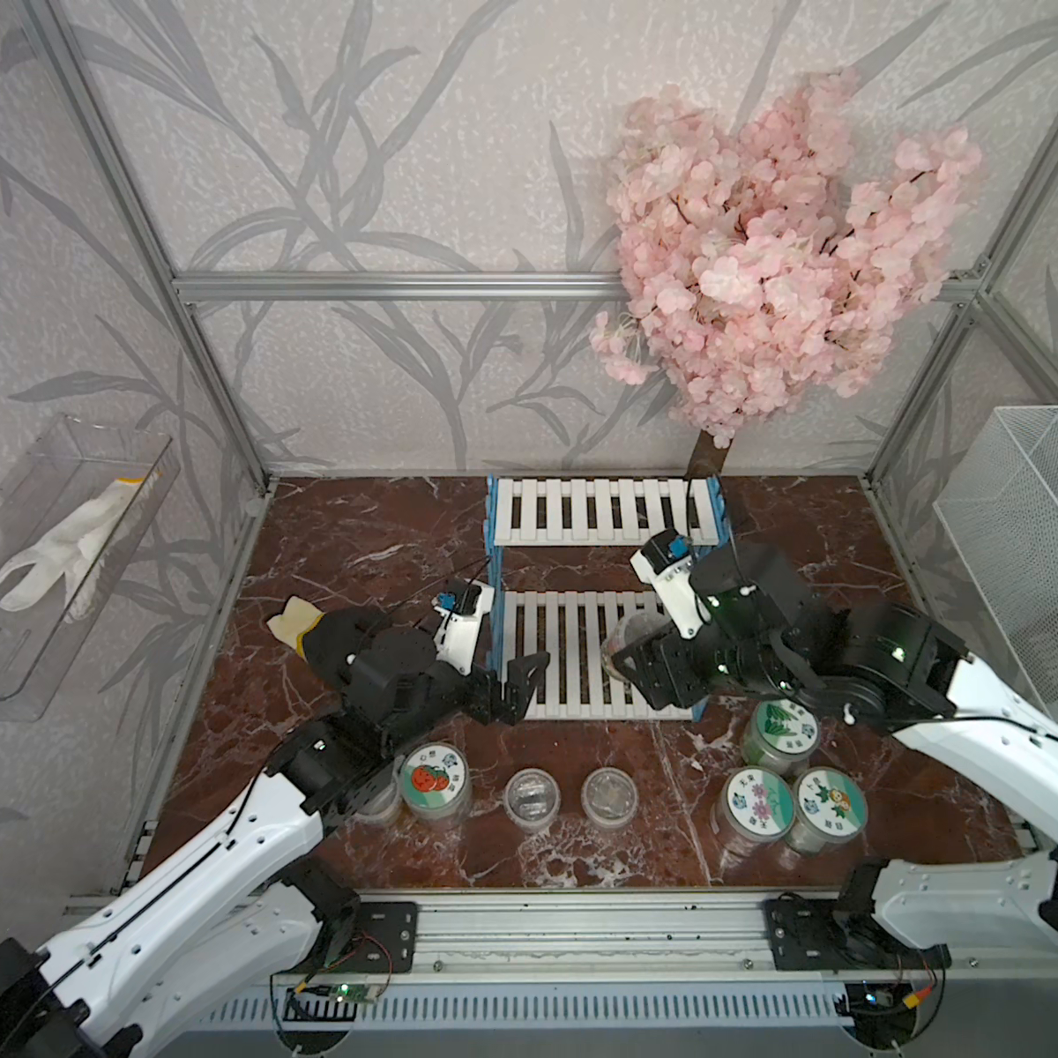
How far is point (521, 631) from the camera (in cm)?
99.7
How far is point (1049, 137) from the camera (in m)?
0.82
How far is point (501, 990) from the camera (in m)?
0.72
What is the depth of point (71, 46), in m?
0.74
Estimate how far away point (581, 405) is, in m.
1.16
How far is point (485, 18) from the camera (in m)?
0.74
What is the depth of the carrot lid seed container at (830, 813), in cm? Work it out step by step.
Endpoints: (794, 805), (865, 821)
Physical size: about 8.1 cm
Size in pixels = sqrt((865 - 794)^2 + (821 - 805)^2) = 73 px
Focal length: about 650 px
Depth = focal length * physical size / size in pixels = 650 * 8.1 / 73 = 72.1 cm
